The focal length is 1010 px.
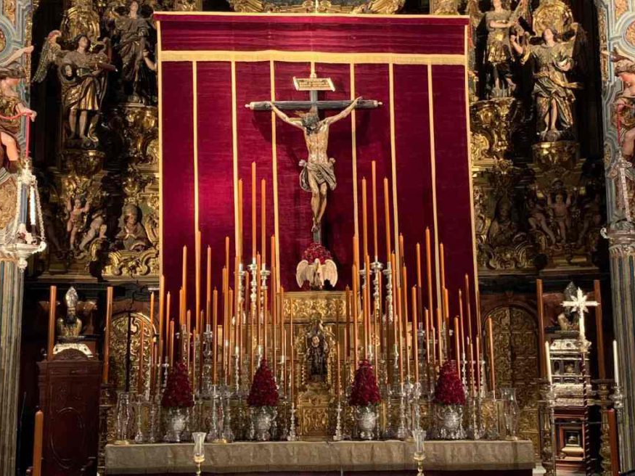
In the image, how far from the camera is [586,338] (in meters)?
13.4

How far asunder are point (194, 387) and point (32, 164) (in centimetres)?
481

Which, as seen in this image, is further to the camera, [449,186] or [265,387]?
[449,186]

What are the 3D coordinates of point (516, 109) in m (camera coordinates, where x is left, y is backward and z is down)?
(-2.90, -14.77, -1.87)

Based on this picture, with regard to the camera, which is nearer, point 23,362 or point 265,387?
point 265,387

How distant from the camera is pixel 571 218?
1435 cm

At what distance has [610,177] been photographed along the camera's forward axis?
40.8 feet

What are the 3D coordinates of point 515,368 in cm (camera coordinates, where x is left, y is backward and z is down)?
(-280, -1435, 185)

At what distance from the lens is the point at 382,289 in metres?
13.7

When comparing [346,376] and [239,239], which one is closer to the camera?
[346,376]

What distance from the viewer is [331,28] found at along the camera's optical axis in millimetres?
14336

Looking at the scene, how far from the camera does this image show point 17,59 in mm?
12582

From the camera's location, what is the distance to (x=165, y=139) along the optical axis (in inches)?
548

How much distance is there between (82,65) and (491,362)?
729 centimetres

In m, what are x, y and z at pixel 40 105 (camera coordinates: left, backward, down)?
(4.01, -14.65, -1.91)

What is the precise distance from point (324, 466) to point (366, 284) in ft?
6.73

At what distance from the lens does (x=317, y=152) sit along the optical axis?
13688 millimetres

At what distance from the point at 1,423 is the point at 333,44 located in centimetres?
676

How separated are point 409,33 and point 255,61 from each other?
221 cm

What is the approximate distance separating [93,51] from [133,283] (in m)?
3.37

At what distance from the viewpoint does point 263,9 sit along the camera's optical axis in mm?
15101
